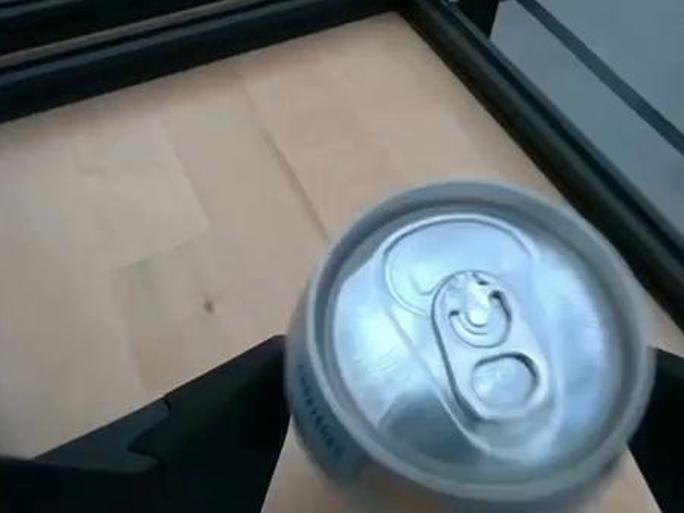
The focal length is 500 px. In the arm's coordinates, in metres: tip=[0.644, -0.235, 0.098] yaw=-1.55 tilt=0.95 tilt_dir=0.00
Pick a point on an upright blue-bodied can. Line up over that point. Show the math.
Upright blue-bodied can: at (471, 350)
Where the gripper would land: (451, 347)
Error right in the picture ~ 0.000 m
Error up in the picture ~ -0.013 m
Picture right, in the arm's axes = (cos(yaw), sin(yaw)) = (cos(-1.55), sin(-1.55)) = (0.021, -1.000)
Picture up, in the arm's axes = (-sin(yaw), cos(yaw)) = (1.000, 0.021)
Move = error right * picture right + error up * picture up = 0.000 * (0.021, -1.000) + (-0.013) * (1.000, 0.021) = (-0.013, 0.000) m
Goal = tip + move = (0.644, -0.235) + (-0.013, 0.000) = (0.631, -0.235) m
Distance to move = sqrt((-0.013)**2 + 0.000**2) = 0.013 m
Lined up before the move (within 0.02 m)? 0.013 < 0.02, so yes
